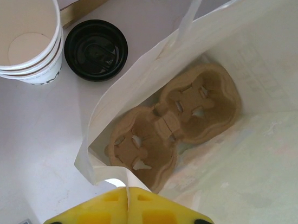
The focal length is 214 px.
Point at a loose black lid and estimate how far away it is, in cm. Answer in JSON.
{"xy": [96, 48], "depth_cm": 31.6}
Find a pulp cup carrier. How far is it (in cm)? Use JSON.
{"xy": [173, 124], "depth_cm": 29.5}
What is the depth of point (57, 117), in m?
0.312
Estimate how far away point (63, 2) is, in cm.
29.1
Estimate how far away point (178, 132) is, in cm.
30.2
